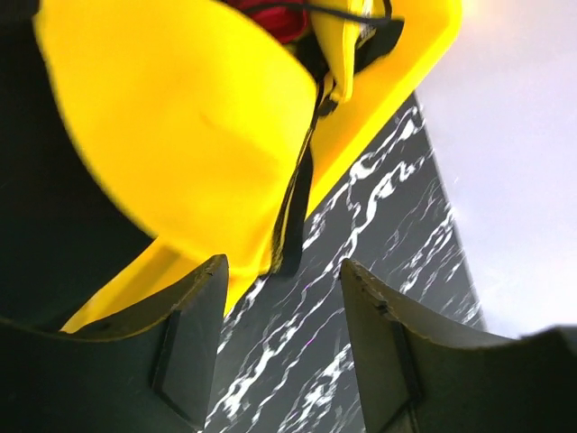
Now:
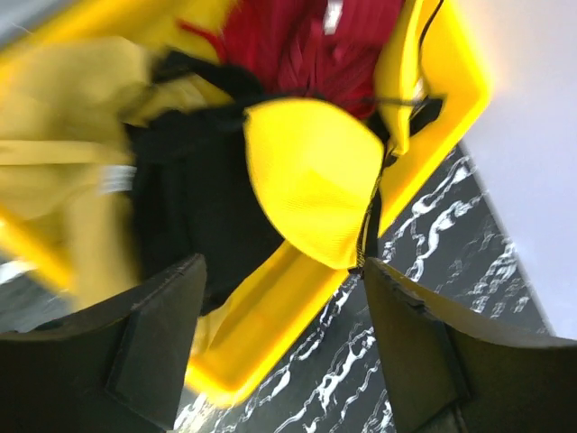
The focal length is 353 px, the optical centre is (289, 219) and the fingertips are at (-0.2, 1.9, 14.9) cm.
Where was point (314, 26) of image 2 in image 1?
out of view
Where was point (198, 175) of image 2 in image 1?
out of view
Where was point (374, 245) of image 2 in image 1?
[299, 231]
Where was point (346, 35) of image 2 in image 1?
out of view
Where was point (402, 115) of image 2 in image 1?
[347, 40]
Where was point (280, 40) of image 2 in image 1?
out of view
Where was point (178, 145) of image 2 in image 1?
out of view
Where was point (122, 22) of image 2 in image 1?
out of view
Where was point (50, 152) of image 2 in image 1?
out of view
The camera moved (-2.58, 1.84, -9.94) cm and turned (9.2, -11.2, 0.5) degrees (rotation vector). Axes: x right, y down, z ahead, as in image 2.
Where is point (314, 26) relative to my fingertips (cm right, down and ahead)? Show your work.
In image 1: out of view, so can't triangulate
Estimated depth ≈ 23.1 cm
Right of the camera ≈ 1.6 cm
Down from the camera ≈ -12.8 cm
Offset = (right, down, depth) − fingertips = (1.6, -12.8, 23.1) − (-0.2, 1.9, 14.9) = (1.8, -14.7, 8.2) cm
Would closing now pinch that exact spot? no
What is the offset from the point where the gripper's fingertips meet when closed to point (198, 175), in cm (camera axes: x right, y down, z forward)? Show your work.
In image 1: out of view, so can't triangulate
Estimated depth ≈ 21.4 cm
Right of the camera = (x − centre x) × depth / focal length = (198 − 289) × 21.4 / 353 = -5.5 cm
Down from the camera = (y − centre y) × depth / focal length = (175 − 219) × 21.4 / 353 = -2.7 cm
Offset = (right, down, depth) − fingertips = (-5.5, -2.7, 21.4) − (-0.2, 1.9, 14.9) = (-5.3, -4.6, 6.5) cm
Would closing now pinch that exact spot? no
